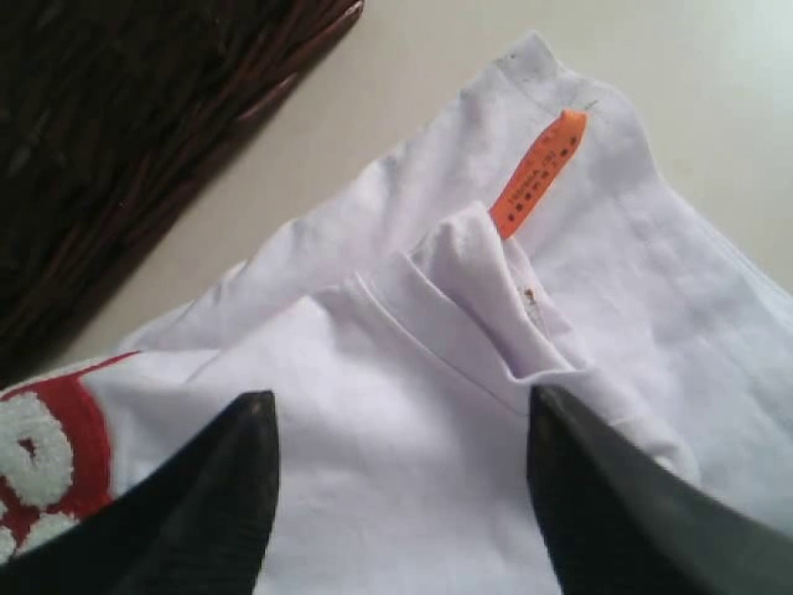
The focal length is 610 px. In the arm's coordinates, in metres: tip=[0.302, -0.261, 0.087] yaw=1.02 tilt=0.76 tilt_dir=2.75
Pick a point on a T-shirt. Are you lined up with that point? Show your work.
T-shirt: pixel (372, 420)
Spot straight below the gripper: (439, 466)
Error right in the picture ~ -0.021 m
Error up in the picture ~ 0.014 m
Picture right, in the arm's axes = (cos(yaw), sin(yaw)) = (cos(1.02), sin(1.02)) = (0.523, 0.852)
Picture up, in the arm's axes = (-sin(yaw), cos(yaw)) = (-0.852, 0.523)
Move = error right * picture right + error up * picture up = -0.021 * (0.523, 0.852) + 0.014 * (-0.852, 0.523) = (-0.023, -0.011) m
Target = tip + move = (0.302, -0.261) + (-0.023, -0.011) = (0.279, -0.272) m
Distance to move = sqrt((-0.023)**2 + (-0.011)**2) = 0.025 m
Lined up (within 0.02 m)? 0.025 >= 0.02, so no
